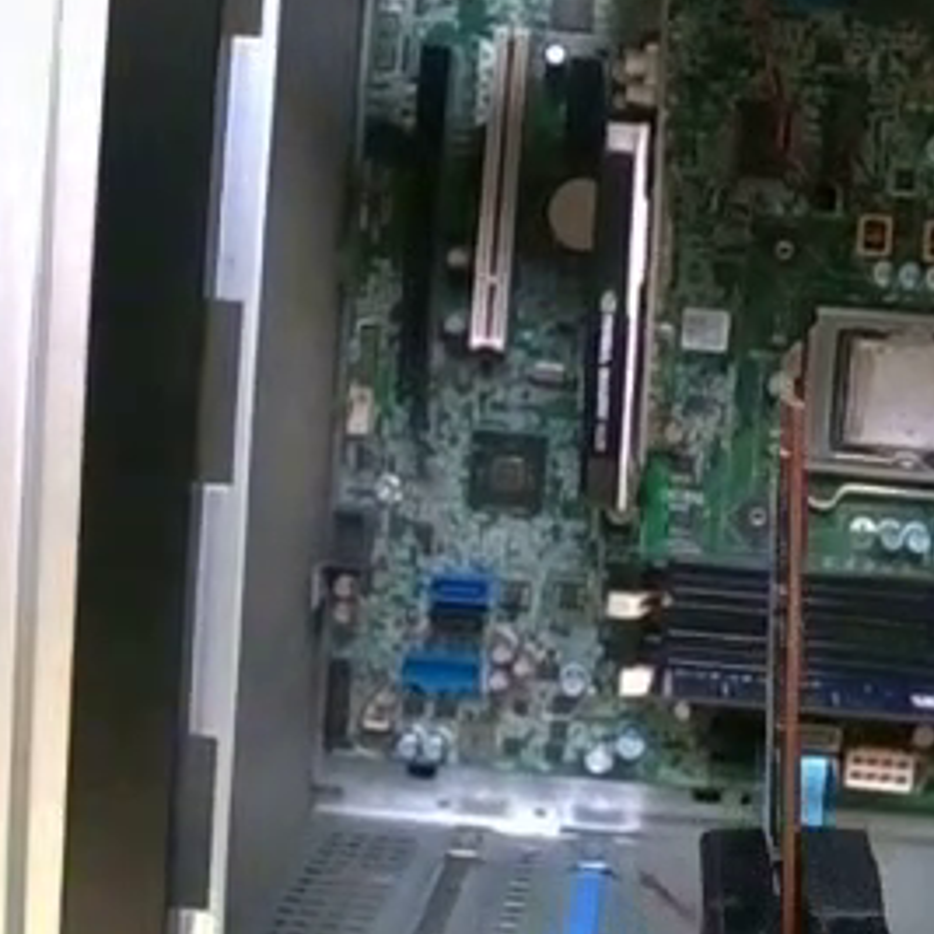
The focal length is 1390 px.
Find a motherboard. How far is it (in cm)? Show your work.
Pixel: (883, 204)
Opposite edges: (735, 798), (811, 11)
Size in the image = √((811 − 735)² + (798 − 11)²) = 791 px
True size ≈ 22.3 cm
Distance from the camera = focal length × true size / size in the image = 1390 × 22.3 / 791 = 39.2 cm
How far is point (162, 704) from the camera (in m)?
0.240
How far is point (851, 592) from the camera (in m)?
0.389
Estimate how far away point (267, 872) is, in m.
0.352
